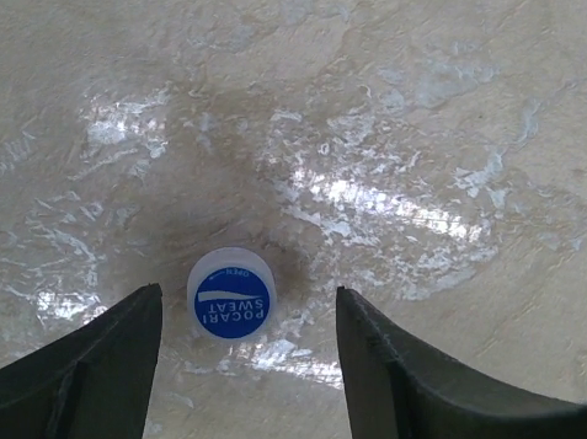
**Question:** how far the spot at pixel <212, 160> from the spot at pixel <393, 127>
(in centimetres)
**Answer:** 6.4 cm

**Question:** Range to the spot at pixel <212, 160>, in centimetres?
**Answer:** 16.2 cm

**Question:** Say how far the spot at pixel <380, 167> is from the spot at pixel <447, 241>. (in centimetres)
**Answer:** 3.8 cm

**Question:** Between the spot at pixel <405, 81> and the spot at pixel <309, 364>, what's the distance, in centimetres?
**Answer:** 10.8 cm

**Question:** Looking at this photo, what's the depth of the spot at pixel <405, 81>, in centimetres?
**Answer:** 16.8 cm

